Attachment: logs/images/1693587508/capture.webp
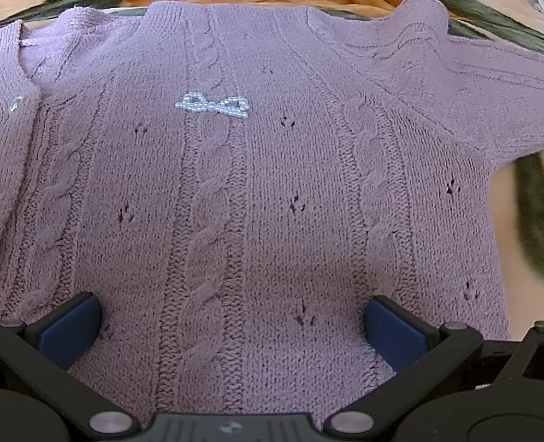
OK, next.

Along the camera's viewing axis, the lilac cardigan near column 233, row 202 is 16.4 centimeters out.
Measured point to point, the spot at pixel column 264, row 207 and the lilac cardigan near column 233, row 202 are 1.3 centimeters apart.
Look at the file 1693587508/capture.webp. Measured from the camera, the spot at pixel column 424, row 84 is 21.2 centimeters away.
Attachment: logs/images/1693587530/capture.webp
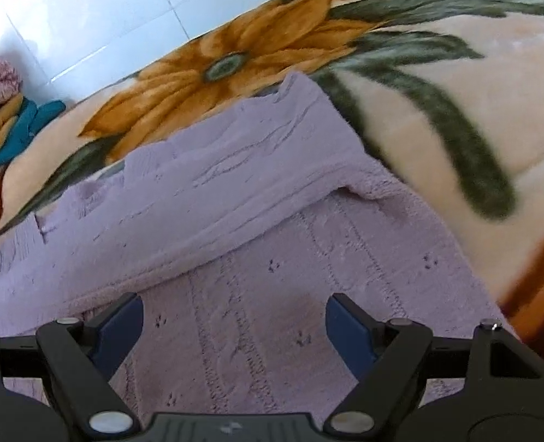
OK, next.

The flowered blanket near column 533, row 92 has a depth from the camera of 24.0 centimeters.
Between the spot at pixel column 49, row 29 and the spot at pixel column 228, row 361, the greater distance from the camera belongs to the spot at pixel column 49, row 29.
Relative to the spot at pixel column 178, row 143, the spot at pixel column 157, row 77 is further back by 28.9 centimeters.
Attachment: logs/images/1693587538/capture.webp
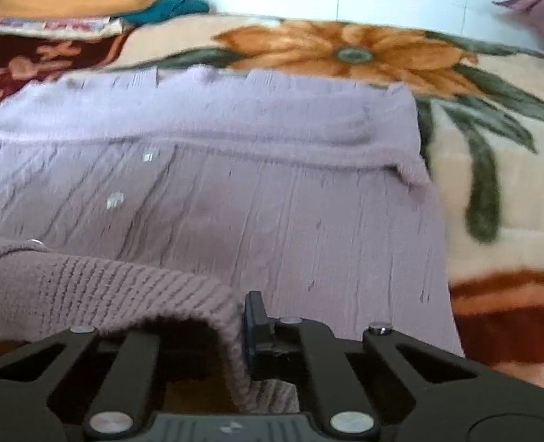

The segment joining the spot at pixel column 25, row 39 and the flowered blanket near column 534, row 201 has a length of 94.1 centimeters.
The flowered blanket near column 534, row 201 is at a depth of 30.7 centimeters.
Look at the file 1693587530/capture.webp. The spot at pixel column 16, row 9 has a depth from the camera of 68.2 centimeters.
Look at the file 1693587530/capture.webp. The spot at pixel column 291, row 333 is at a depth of 18.6 centimeters.
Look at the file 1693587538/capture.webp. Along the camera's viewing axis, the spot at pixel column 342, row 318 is 21.6 centimeters out.
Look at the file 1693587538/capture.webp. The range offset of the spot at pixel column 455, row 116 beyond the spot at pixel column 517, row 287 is 16.9 centimeters.
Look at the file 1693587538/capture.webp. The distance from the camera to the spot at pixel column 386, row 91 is 42.4 centimeters.
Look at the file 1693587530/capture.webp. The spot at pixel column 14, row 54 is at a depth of 74.0 centimeters.
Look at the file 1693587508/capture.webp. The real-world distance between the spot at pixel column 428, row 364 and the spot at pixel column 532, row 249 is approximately 13.8 centimeters.
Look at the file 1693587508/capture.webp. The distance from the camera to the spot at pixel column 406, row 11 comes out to 25.9 centimeters.
